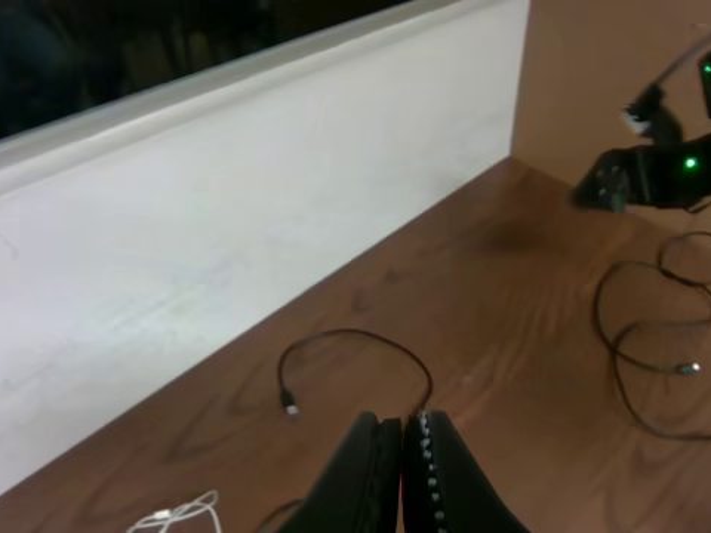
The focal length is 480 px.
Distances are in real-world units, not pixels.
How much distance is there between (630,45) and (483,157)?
1.140ft

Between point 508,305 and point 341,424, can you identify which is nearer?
point 341,424

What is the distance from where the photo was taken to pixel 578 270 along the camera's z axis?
82.6 cm

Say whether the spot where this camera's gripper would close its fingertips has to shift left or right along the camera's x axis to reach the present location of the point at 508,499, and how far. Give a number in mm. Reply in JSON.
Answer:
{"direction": "right", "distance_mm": 178}

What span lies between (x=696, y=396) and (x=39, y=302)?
2.750 feet

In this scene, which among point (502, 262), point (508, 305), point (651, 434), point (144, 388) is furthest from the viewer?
point (502, 262)

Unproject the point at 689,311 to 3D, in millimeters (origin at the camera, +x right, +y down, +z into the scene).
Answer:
(550, 74, 738)

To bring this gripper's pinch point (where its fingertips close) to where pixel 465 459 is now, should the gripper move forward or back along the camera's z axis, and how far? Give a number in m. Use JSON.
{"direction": "back", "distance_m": 0.023}

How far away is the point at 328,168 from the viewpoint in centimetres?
73.3

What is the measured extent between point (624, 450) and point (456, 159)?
60.2cm

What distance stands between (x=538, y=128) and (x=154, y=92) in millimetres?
759

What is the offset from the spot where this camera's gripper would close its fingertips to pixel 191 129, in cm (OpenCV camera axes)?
(-19.1, -18.8, 46.6)

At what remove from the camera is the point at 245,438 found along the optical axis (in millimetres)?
658

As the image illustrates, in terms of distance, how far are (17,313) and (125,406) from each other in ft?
0.723

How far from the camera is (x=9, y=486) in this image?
0.638m

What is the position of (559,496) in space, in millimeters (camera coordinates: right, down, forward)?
(249, 282, 563)

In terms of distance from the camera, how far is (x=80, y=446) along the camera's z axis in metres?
0.672

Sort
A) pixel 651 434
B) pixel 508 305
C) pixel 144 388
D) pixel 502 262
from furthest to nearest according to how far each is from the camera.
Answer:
1. pixel 502 262
2. pixel 508 305
3. pixel 144 388
4. pixel 651 434

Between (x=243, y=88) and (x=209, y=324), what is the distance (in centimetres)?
34.0

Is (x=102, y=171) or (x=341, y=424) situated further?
(x=341, y=424)

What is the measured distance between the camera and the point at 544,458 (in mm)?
598

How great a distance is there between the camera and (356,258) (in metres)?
0.891

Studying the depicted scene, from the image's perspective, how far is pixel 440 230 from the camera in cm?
92.9

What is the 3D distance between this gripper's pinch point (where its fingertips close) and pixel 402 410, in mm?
597

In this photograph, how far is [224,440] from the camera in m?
0.659

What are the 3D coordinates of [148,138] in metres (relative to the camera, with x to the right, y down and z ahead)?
(-0.219, -0.137, 0.535)

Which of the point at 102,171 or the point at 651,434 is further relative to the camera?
the point at 651,434
